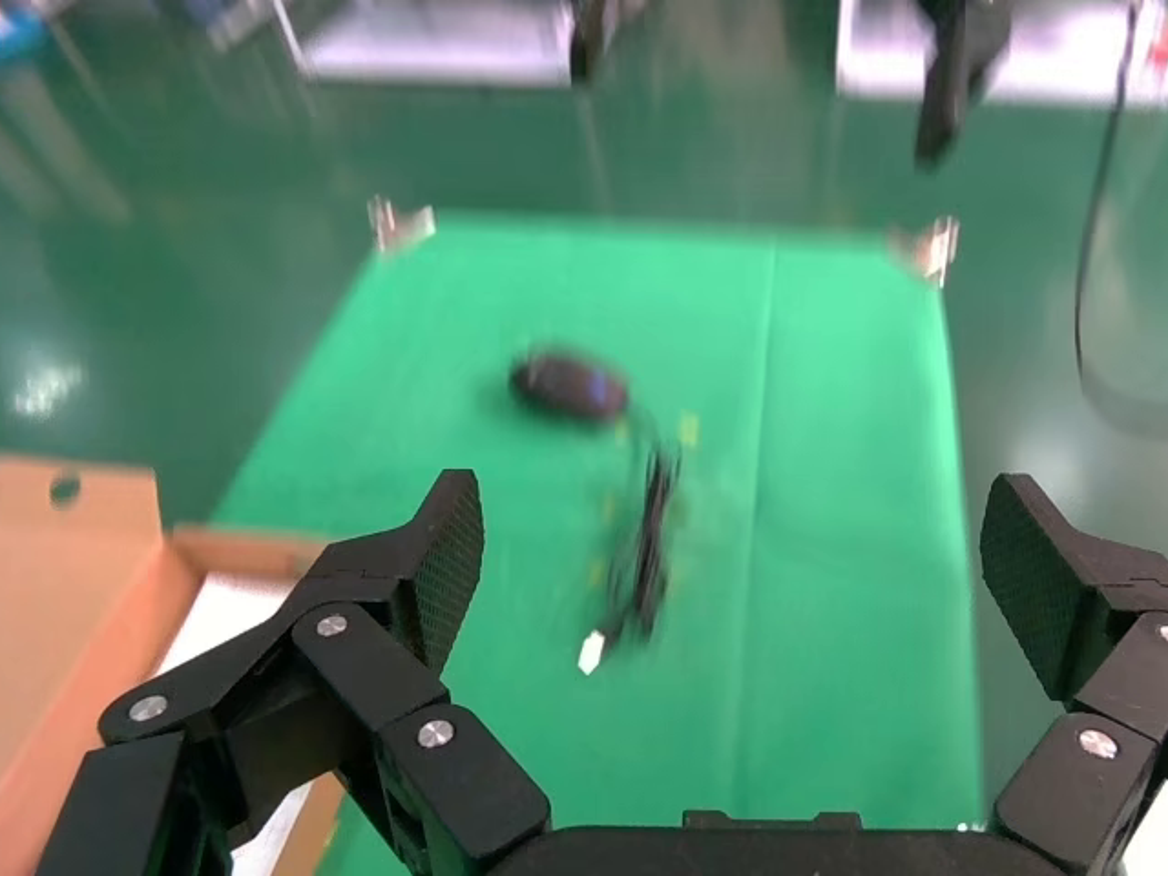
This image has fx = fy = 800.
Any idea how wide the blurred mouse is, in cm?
~5.2 centimetres
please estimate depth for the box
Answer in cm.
~50.1 centimetres
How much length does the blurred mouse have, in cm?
~9.7 centimetres
